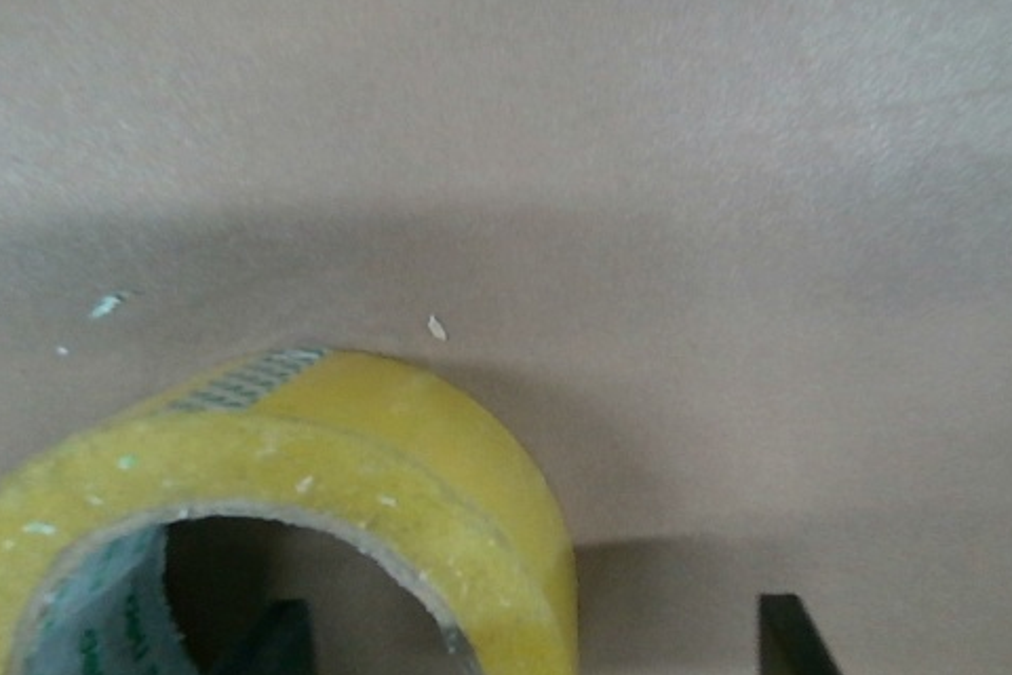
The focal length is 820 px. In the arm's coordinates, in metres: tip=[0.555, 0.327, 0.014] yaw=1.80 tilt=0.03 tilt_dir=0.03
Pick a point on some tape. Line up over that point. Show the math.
Tape: at (47, 638)
Spot straight below the gripper: (535, 616)
Error right in the picture: about -0.085 m
Error up in the picture: about 0.007 m (as if seen from straight overhead; perspective puts the point's pixel below the landing spot)
Picture right, in the arm's axes = (cos(yaw), sin(yaw)) = (cos(1.80), sin(1.80)) = (-0.227, 0.974)
Picture up, in the arm's axes = (-sin(yaw), cos(yaw)) = (-0.974, -0.227)
Move = error right * picture right + error up * picture up = -0.085 * (-0.227, 0.974) + 0.007 * (-0.974, -0.227) = (0.012, -0.084) m
Goal = tip + move = (0.555, 0.327) + (0.012, -0.084) = (0.567, 0.243) m
Length of the move = sqrt(0.012^2 + (-0.084)^2) = 0.085 m
Lined up already (within 0.02 m)? 0.085 >= 0.02, so no
